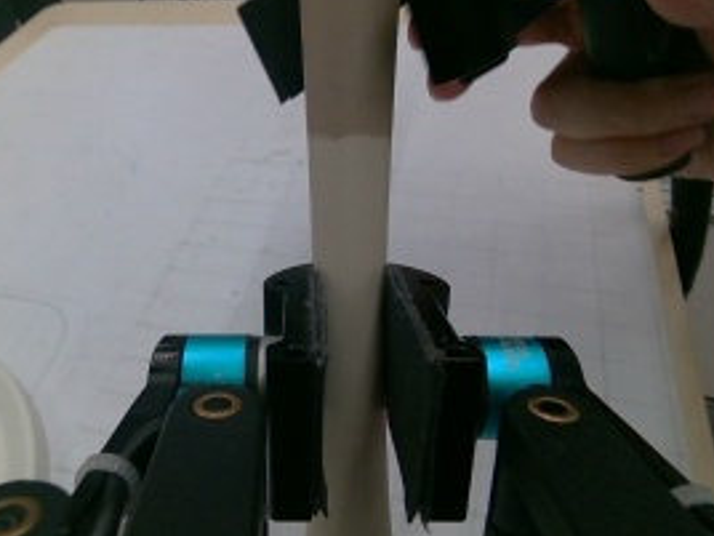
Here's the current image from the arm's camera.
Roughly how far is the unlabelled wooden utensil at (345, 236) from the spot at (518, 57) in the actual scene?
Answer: 39.6 centimetres
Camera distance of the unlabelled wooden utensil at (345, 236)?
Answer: 9.3 centimetres
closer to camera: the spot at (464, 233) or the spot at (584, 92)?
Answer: the spot at (584, 92)
